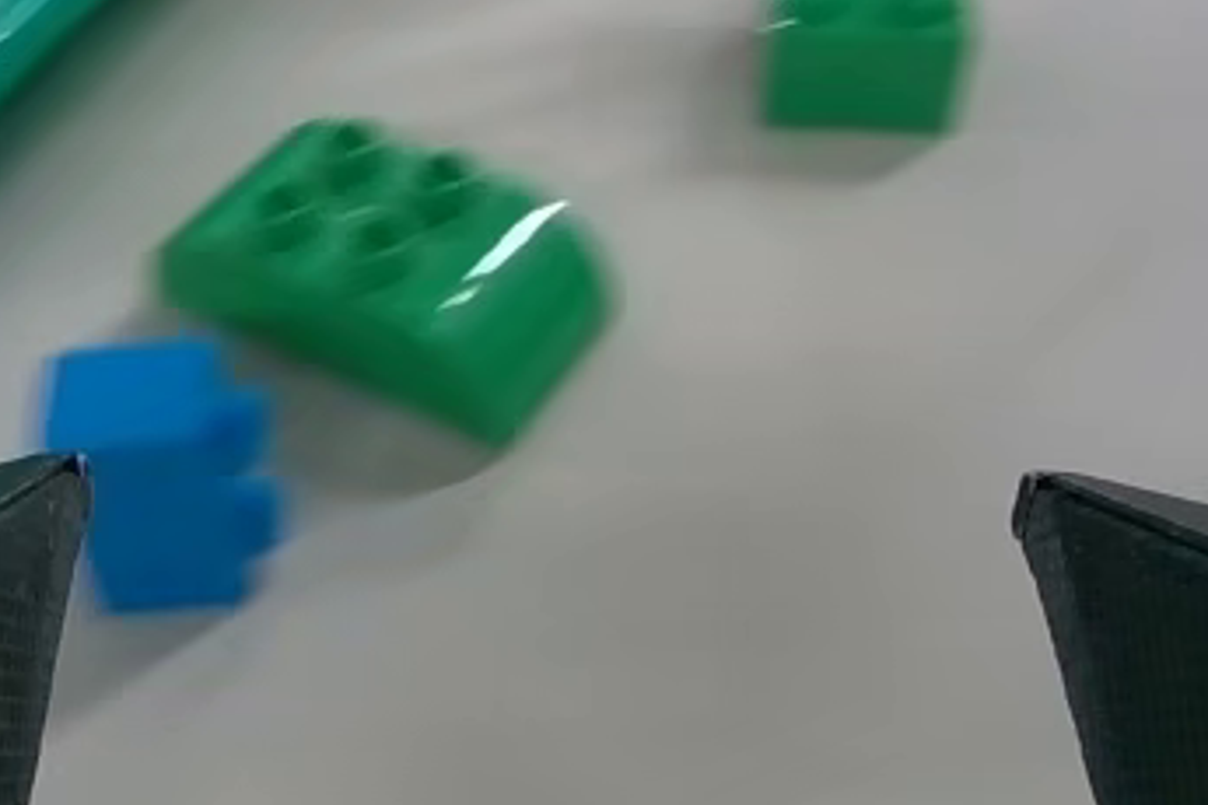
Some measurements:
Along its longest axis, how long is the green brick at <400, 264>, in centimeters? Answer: 5.4
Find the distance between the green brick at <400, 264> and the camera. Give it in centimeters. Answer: 17.7
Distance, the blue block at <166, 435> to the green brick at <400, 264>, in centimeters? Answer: 4.3
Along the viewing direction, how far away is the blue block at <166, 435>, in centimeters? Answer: 14.8
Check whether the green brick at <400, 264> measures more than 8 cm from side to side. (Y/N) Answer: N
